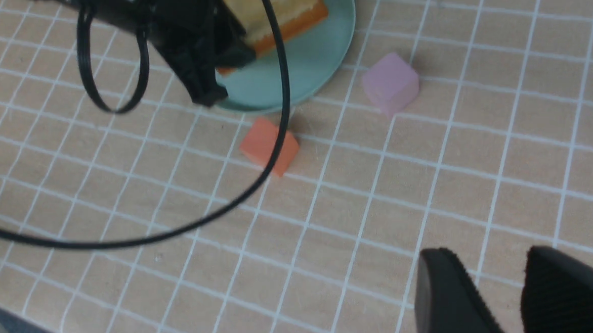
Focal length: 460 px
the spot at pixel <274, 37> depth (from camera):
413 mm.
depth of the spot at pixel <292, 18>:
421 mm.
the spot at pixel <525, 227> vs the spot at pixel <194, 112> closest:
The spot at pixel <525, 227>.
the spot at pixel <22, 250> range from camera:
469 mm.
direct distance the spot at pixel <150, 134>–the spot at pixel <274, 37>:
169 mm.
